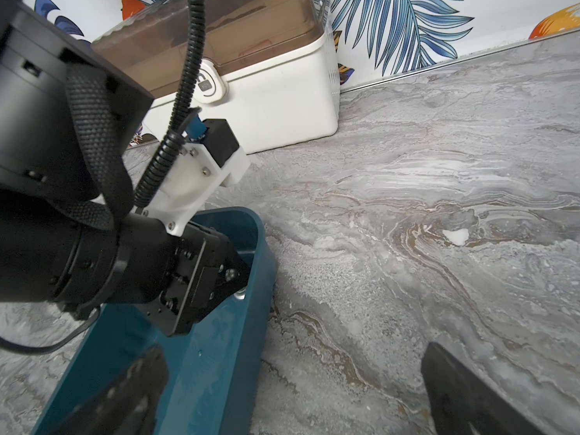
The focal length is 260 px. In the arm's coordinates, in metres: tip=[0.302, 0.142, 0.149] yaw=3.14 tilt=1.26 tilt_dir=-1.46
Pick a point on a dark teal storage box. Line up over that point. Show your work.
Dark teal storage box: pixel (205, 406)
Where the gripper would land: (360, 422)
Offset right in the image ~ -0.134 m
Offset up in the image ~ 0.015 m
Image right, in the arm's axes = (cos(yaw), sin(yaw)) = (cos(3.14), sin(3.14)) = (-1.000, 0.002)
Image up, in the arm's axes = (-sin(yaw), cos(yaw)) = (-0.002, -1.000)
Move = offset right * image right + offset up * image up = -0.134 * (-1.000, 0.002) + 0.015 * (-0.002, -1.000) = (0.134, -0.015) m
Goal = tip + move = (0.302, 0.142) + (0.134, -0.015) = (0.436, 0.127) m
Length of the move = sqrt(0.134**2 + (-0.015)**2) = 0.135 m
Lined up before the move (within 0.02 m)? 0.135 >= 0.02, so no
